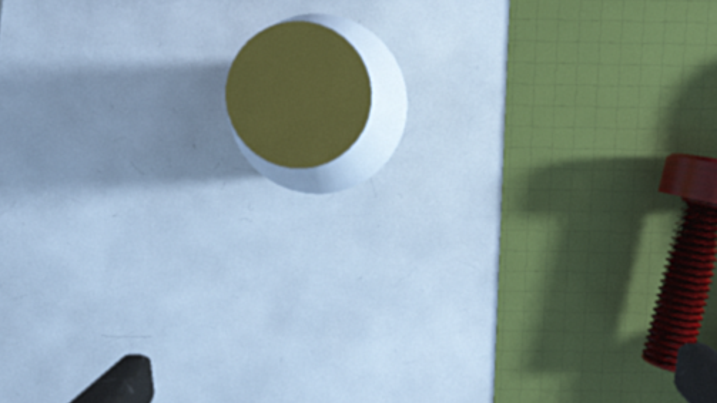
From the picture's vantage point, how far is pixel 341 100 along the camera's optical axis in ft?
0.398

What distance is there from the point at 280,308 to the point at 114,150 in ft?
0.339

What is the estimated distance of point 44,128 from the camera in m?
0.270

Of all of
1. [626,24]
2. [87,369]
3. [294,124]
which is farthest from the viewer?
[87,369]

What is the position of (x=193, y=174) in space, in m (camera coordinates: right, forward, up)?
(-0.075, 0.271, 0.012)

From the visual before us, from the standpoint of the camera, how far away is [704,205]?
24.2 cm

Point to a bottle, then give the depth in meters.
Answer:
(315, 103), 0.122 meters

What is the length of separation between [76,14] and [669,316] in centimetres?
28.7

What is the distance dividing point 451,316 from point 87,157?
18.0cm

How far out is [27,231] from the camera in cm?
27.5

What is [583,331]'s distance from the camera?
276 millimetres

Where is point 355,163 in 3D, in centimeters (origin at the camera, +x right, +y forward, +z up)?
(-0.1, 15.3, 1.0)

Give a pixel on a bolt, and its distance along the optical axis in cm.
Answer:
[696,245], 24.5 cm

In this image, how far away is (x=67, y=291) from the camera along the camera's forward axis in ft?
0.913

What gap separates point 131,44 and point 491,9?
160 mm

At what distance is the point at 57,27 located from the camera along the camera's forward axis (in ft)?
0.867

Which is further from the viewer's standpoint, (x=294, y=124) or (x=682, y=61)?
(x=682, y=61)

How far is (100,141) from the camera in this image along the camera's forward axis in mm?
270

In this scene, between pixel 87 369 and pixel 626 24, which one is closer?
pixel 626 24
